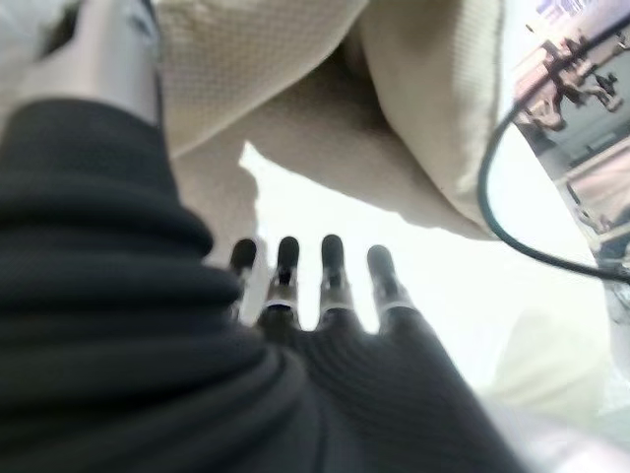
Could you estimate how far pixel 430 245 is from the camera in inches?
13.34

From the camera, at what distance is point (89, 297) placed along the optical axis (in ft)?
0.174

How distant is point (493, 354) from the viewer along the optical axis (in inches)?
15.86

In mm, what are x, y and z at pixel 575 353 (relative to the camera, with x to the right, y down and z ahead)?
(447, 179, 450)

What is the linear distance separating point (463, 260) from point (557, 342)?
0.832 feet

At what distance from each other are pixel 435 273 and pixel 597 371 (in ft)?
1.254

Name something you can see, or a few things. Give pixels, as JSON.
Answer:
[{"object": "beige blanket", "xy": [295, 109]}]

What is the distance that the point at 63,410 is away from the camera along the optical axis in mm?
47

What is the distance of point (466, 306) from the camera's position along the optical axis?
363 millimetres

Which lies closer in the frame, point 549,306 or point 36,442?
point 36,442

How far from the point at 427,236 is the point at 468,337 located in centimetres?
14.7

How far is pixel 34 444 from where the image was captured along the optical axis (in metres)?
0.045

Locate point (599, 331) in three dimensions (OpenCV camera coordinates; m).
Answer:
(0.517, 0.155, 0.477)

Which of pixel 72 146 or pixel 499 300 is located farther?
pixel 499 300

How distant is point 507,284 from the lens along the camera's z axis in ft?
1.288

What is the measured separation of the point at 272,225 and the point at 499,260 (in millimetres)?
320

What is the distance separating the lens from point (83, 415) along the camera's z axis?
0.048 metres
